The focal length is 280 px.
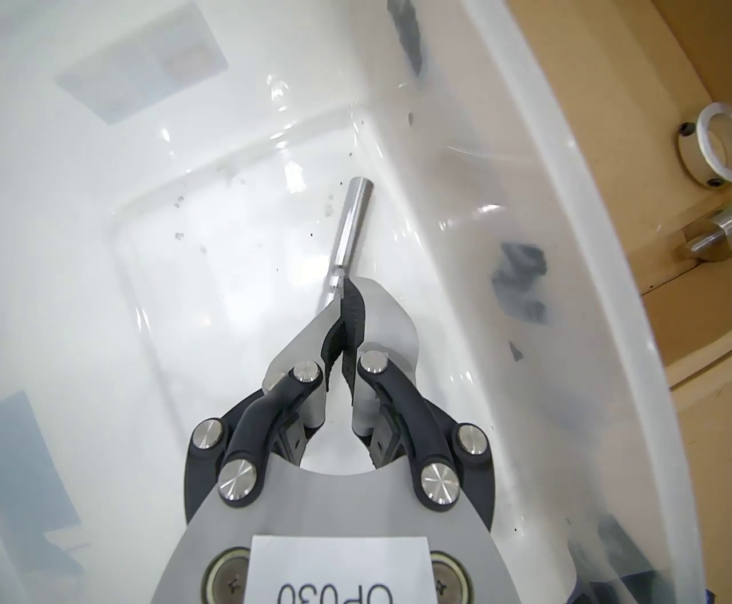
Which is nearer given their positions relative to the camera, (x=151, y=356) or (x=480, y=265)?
(x=480, y=265)

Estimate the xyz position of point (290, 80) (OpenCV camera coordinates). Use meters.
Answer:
(-0.034, -0.128, 0.160)

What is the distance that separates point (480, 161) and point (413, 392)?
0.072 metres

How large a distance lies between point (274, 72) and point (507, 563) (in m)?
0.315

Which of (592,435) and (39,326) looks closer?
(592,435)

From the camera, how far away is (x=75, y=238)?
0.173m

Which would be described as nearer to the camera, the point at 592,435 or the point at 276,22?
the point at 592,435

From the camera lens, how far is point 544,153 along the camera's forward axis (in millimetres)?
60

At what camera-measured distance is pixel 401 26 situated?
0.093 metres

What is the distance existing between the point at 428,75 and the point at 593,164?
0.127 m

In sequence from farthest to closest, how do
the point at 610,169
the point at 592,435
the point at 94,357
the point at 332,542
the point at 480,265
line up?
the point at 94,357 > the point at 610,169 > the point at 480,265 > the point at 592,435 > the point at 332,542

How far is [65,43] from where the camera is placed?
0.180 m

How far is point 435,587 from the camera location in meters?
0.046

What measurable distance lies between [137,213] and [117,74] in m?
0.100

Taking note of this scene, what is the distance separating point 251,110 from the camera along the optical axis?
0.531ft

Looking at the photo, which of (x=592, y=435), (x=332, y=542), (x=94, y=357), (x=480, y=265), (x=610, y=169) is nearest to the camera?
(x=332, y=542)

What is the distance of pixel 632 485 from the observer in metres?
0.067

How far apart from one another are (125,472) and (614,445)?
243 millimetres

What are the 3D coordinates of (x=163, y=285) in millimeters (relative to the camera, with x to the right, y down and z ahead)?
(-110, -6, 167)

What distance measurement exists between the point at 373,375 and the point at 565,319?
56 millimetres

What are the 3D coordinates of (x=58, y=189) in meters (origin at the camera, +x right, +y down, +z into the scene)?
(-0.190, -0.071, 0.176)

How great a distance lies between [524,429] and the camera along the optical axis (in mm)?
128

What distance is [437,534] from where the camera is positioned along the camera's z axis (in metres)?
0.053
